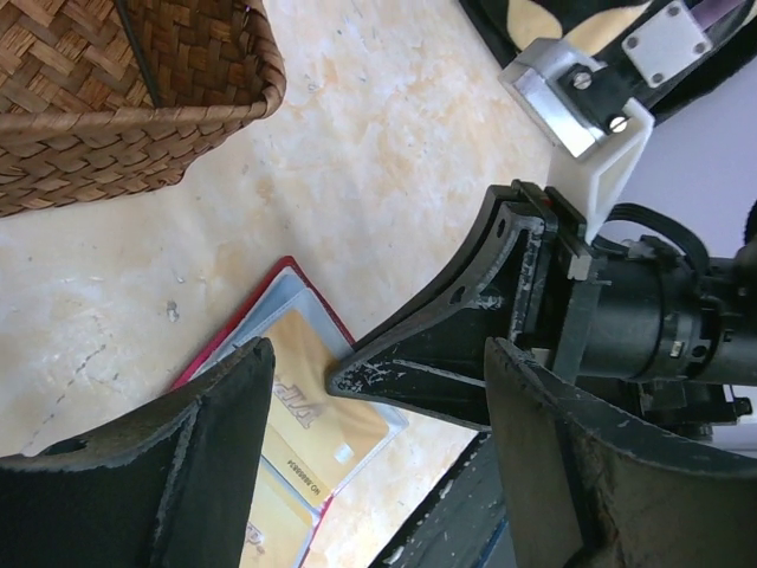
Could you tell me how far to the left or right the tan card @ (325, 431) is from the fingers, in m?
0.025 m to the left.
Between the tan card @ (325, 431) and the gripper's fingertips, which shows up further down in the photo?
The tan card @ (325, 431).
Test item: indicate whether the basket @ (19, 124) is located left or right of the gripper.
Left.
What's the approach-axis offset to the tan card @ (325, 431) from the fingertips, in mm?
23 mm.
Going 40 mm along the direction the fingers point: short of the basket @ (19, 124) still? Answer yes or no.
No.
